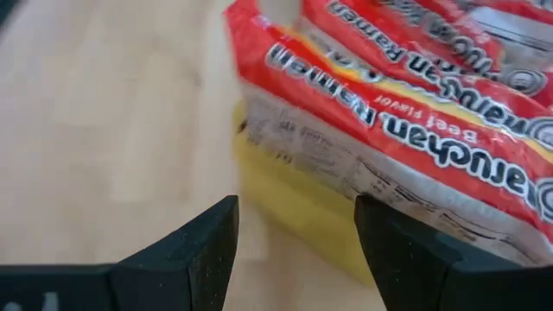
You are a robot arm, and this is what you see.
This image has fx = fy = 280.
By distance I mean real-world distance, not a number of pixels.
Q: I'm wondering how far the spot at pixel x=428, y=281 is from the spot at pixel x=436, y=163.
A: Approximately 0.033 m.
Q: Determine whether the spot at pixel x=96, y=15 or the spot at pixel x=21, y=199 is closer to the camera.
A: The spot at pixel x=21, y=199.
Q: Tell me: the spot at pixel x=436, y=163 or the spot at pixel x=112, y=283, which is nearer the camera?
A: The spot at pixel x=112, y=283.
